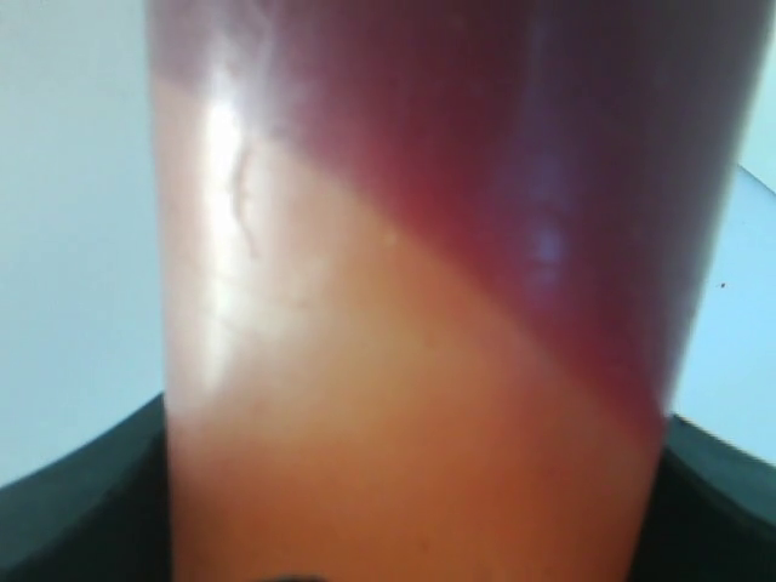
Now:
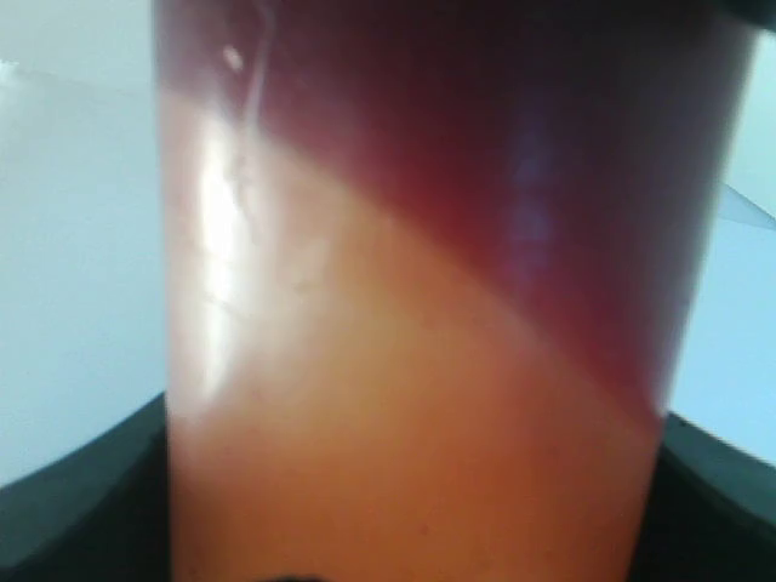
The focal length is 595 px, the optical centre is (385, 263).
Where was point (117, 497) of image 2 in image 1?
on the gripper
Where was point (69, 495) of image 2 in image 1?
on the gripper
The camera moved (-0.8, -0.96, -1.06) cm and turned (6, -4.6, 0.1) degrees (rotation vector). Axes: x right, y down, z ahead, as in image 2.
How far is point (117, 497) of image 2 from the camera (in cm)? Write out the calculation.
In image 1: it moves with the camera, so can't triangulate
Depth by eye ≈ 7.4 cm
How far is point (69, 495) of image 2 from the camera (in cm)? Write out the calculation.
In image 1: it moves with the camera, so can't triangulate
Depth by eye ≈ 7.2 cm
